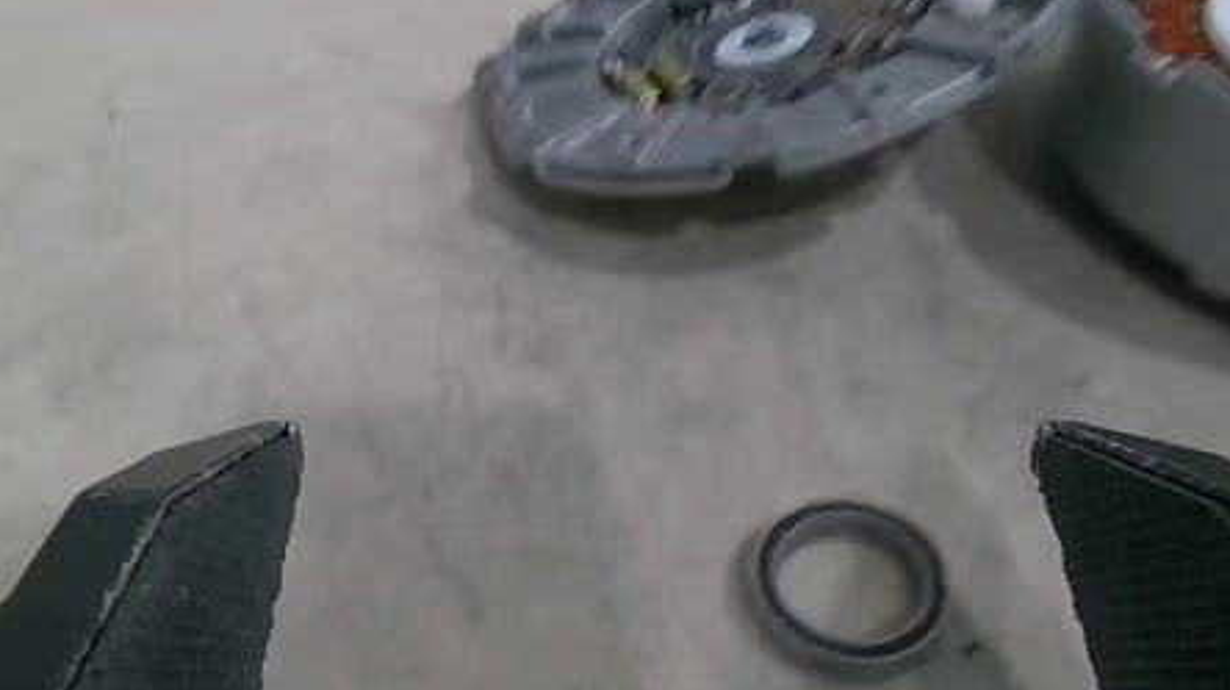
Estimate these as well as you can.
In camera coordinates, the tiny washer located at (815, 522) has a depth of 12cm.
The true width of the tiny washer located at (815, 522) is 2cm.
